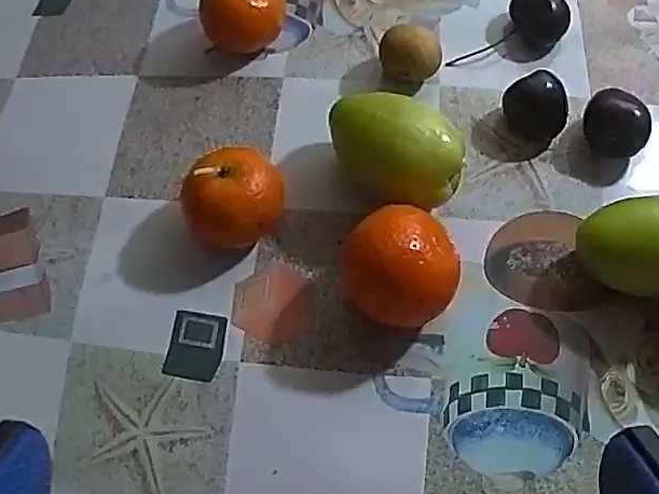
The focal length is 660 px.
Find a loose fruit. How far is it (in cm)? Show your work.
Pixel: (400, 262)
Opposite edges: (347, 237), (453, 298)
Span in the image = sqrt((453 - 347)**2 + (298 - 237)**2) = 122 px
Actual span ~ 4.0 cm
Depth = focal length * actual span / span in the image = 660 * 4.0 / 122 = 21.6 cm
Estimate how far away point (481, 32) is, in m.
0.283
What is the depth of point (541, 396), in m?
0.217
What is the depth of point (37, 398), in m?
0.230
